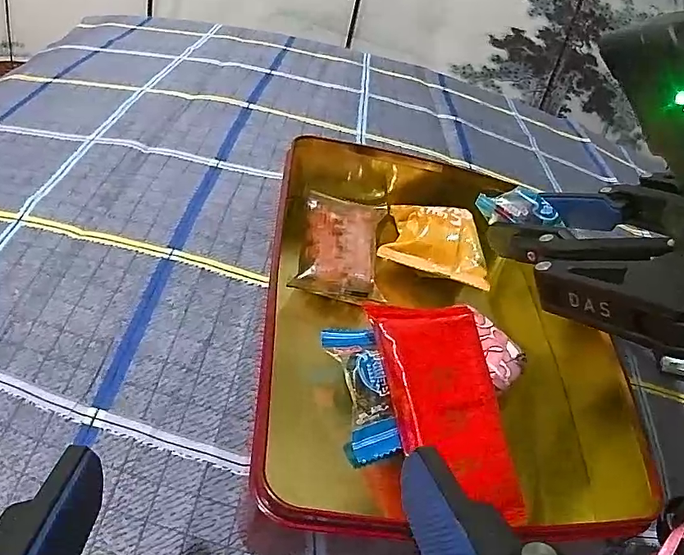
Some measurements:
Q: What's the range from the camera to the surface at 228,411 (millimetres)? Digits only.
A: 210
Q: Pick the nearer of the surface at 546,99 and the surface at 144,114.
A: surface at 144,114
Q: distance from camera to the surface at 149,48 (millimetres)? Digits only.
A: 526
Q: How much farther into the scene does the surface at 358,60 lie than the surface at 360,527 (millimetres)? Digits only.
A: 483
Q: Compute the depth of the surface at 423,6 in camera coordinates. Give it in millimetres. Digits only.
A: 1042
